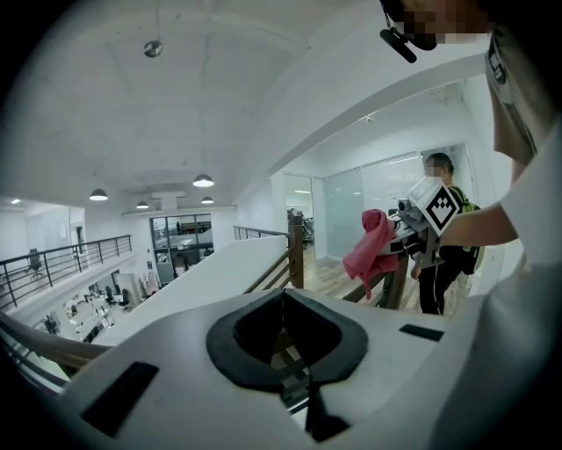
Comparing how far the dark wooden handrail seen at (358, 293) and the newel post seen at (296, 251) are from the camera, the farther is the newel post.
From where the picture was taken, the pink cloth seen at (372, 248) is about 0.20 m away.
The point at (365, 275) sits 0.21 m from the camera.
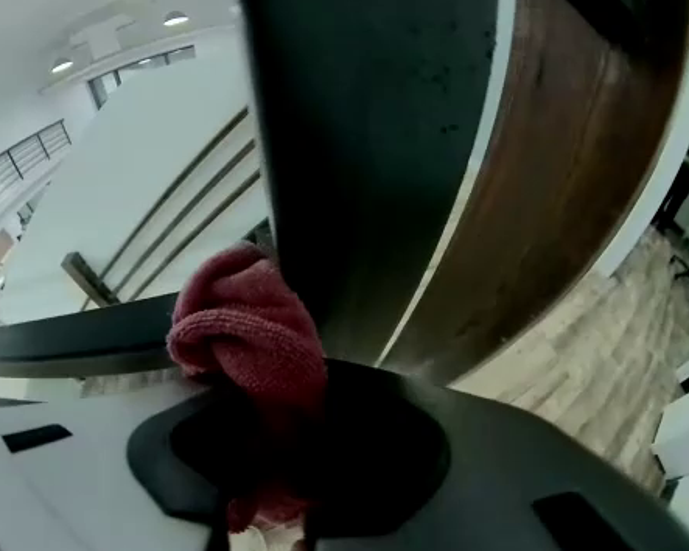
Comparing how far the point at (249, 142) and the point at (210, 243) are from the camera, the farther is the point at (210, 243).
From where the picture was taken, the point at (212, 192) is about 1.40 m away.
The point at (159, 49) sits 3.16 m from the camera.
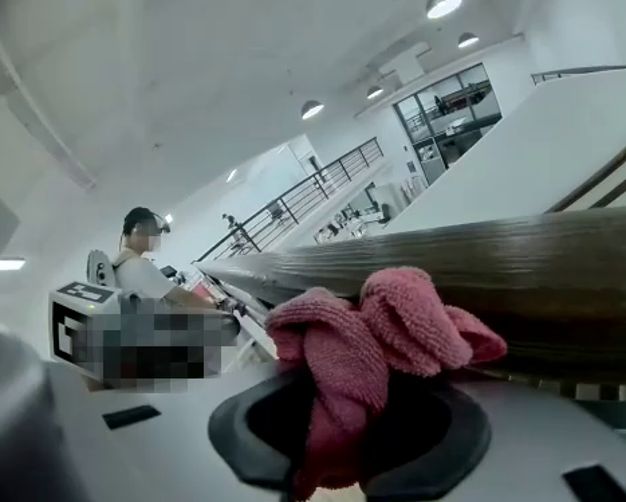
Comparing how far the point at (357, 173) and the point at (168, 184) are from the camera, the farther is the point at (357, 173).
From where the picture was taken, the point at (424, 66) is about 4.04 m away.
The point at (386, 128) sits 7.08 m from the camera.
